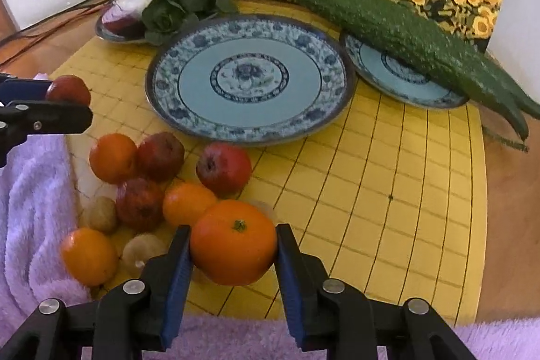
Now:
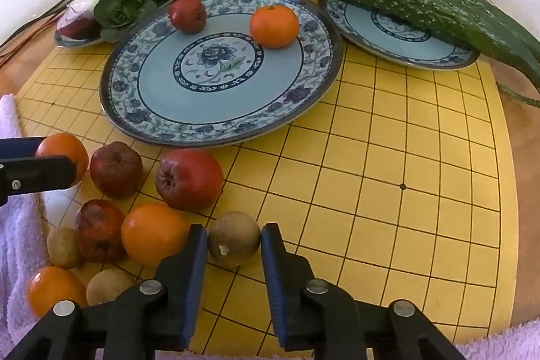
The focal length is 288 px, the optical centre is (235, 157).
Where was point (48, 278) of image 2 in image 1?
[84, 238]
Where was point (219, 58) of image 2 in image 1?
[251, 75]
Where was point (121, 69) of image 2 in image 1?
[163, 70]
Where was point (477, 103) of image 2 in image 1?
[462, 140]
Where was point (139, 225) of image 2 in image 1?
[180, 199]
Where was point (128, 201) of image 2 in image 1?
[164, 183]
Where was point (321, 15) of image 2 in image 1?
[340, 51]
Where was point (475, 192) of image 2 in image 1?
[451, 210]
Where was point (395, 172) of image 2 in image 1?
[386, 185]
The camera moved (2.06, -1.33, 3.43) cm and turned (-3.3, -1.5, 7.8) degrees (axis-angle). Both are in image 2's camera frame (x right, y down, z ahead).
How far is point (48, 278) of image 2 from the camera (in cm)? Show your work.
Match in image 1: (84, 238)
Lens distortion: too large to triangulate
Depth by eye ≈ 11.4 cm
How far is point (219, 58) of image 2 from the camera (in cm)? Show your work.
Match in image 1: (251, 75)
Lens distortion: small
Without the rotation = (251, 75) rotated by (3.3, 1.5, -7.8) degrees = (246, 55)
Parallax in x = 246 − 219 = 27 px
Pixels from centre = 246 − 235 = 11 px
Depth = (focal length × move right − pixels from centre × move ahead) ÷ parallax = (288 × 2.06 − 11 × 3.43) ÷ 27 = (593.28 − 37.73) ÷ 27 = 555.55 ÷ 27 = 20.6 cm
